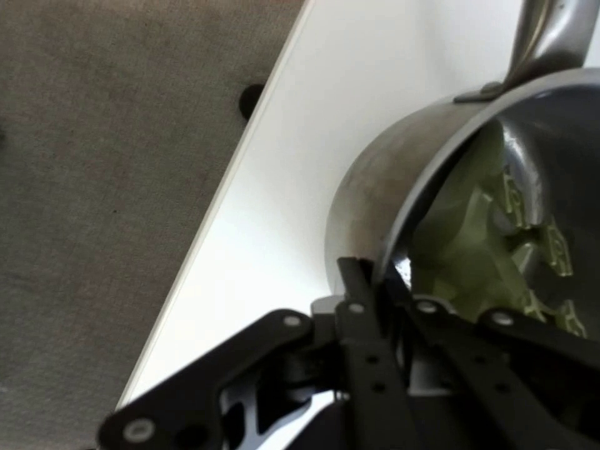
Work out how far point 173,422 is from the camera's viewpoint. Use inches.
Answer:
3.3 inches
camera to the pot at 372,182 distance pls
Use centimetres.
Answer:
18.5 centimetres
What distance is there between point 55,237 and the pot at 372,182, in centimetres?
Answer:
93.0 centimetres
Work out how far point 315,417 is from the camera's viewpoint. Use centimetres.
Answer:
8.9 centimetres
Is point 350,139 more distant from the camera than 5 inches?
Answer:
yes
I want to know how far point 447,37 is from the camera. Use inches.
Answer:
9.0 inches
